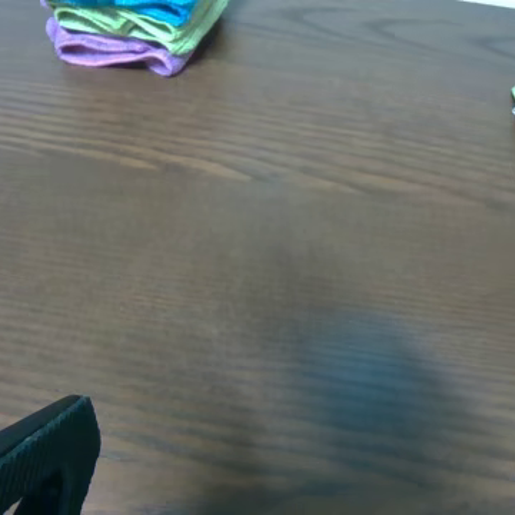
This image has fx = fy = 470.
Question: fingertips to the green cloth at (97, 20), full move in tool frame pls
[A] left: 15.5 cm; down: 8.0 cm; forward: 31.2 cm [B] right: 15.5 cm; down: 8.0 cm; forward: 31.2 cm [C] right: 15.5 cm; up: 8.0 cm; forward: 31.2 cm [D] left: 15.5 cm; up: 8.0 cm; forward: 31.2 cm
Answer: [D] left: 15.5 cm; up: 8.0 cm; forward: 31.2 cm

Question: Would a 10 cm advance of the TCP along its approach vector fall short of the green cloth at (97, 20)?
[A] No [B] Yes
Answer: [B] Yes

